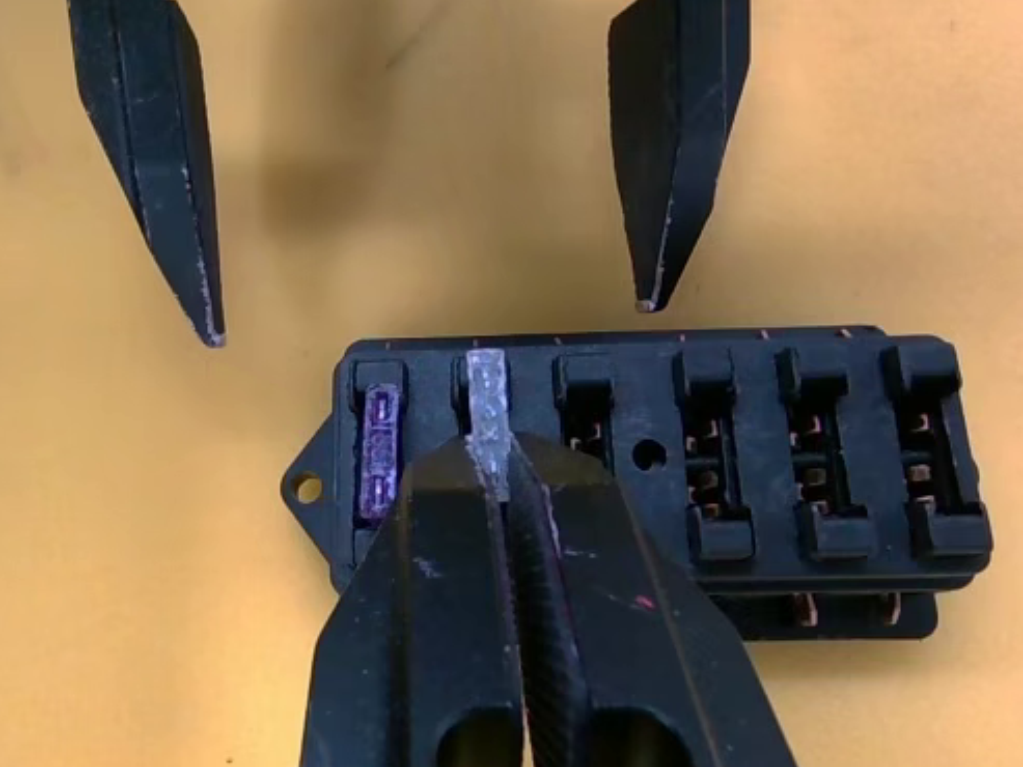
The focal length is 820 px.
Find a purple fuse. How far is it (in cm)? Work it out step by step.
Pixel: (380, 446)
Edge pixels: (376, 523), (381, 384)
Size in pixels = √((381 − 376)² + (523 − 384)²) = 139 px
True size ≈ 2.0 cm
Depth = focal length × true size ÷ size in pixels = 820 × 2.0 ÷ 139 = 11.8 cm
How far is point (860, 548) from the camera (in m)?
0.104
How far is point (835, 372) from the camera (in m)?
0.111
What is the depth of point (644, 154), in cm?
12.9
